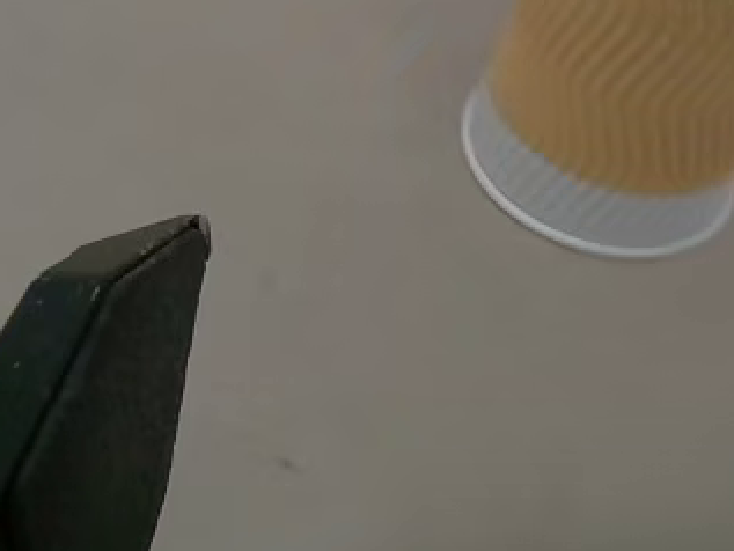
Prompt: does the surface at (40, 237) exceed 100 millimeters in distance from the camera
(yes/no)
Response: yes

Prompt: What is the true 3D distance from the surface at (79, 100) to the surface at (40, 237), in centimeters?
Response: 4.3

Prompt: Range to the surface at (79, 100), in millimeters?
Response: 224

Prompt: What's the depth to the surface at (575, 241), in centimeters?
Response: 21.5

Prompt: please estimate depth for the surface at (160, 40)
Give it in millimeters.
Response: 241

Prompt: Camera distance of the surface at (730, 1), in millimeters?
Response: 170

